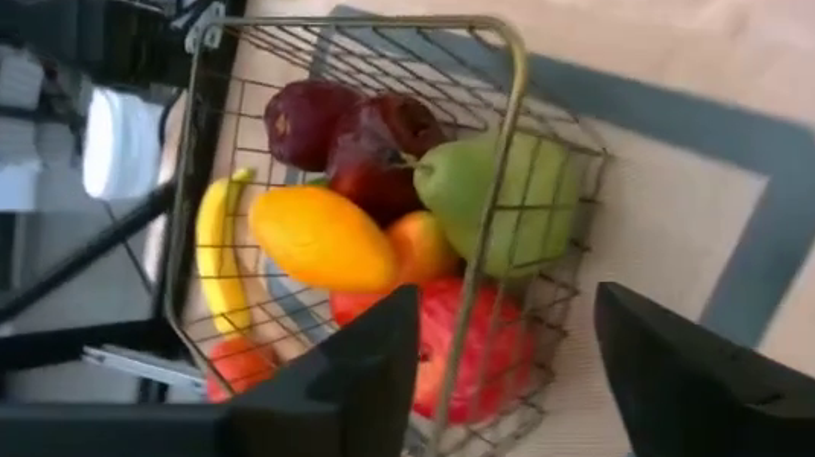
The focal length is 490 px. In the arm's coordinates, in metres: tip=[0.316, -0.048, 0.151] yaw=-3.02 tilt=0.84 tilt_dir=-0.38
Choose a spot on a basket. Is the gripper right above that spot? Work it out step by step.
Basket: at (473, 64)
Where the gripper would land: (726, 261)
Offset right in the image ≈ -0.153 m
Offset up in the image ≈ 0.122 m
Image right, in the arm's axes = (cos(yaw), sin(yaw)) = (cos(-3.02), sin(-3.02)) = (-0.993, -0.121)
Image up, in the arm's axes = (-sin(yaw), cos(yaw)) = (0.121, -0.993)
Move = offset right * image right + offset up * image up = -0.153 * (-0.993, -0.121) + 0.122 * (0.121, -0.993) = (0.167, -0.103) m
New position = tip + move = (0.316, -0.048) + (0.167, -0.103) = (0.483, -0.151) m
Length of the move = sqrt(0.167^2 + (-0.103)^2) = 0.196 m
Lined up (within 0.02 m)? 0.196 >= 0.02, so no
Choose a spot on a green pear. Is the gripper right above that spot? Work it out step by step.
Green pear: at (459, 166)
Where the gripper would land: (726, 261)
Offset right in the image ≈ -0.085 m
Offset up in the image ≈ 0.043 m
Image right, in the arm's axes = (cos(yaw), sin(yaw)) = (cos(-3.02), sin(-3.02)) = (-0.993, -0.121)
Image up, in the arm's axes = (-sin(yaw), cos(yaw)) = (0.121, -0.993)
Move = offset right * image right + offset up * image up = -0.085 * (-0.993, -0.121) + 0.043 * (0.121, -0.993) = (0.090, -0.032) m
New position = tip + move = (0.316, -0.048) + (0.090, -0.032) = (0.406, -0.080) m
Length of the move = sqrt(0.090^2 + (-0.032)^2) = 0.096 m
Lined up (within 0.02 m)? 0.096 >= 0.02, so no
